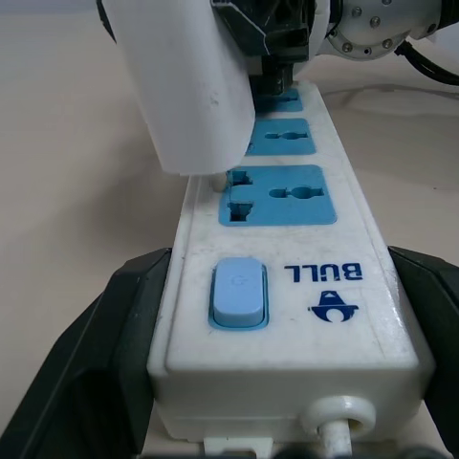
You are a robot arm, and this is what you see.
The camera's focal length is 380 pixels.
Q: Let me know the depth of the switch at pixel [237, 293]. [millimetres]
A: The depth is 81 millimetres.
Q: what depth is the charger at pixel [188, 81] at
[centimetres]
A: Roughly 8.2 centimetres from the viewpoint.
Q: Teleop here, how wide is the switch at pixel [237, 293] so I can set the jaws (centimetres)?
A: I'd put it at 1.2 centimetres.
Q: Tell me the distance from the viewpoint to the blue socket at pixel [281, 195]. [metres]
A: Depth: 0.122 metres.
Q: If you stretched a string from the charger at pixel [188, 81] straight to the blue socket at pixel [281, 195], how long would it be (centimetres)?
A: 5.1 centimetres or so.
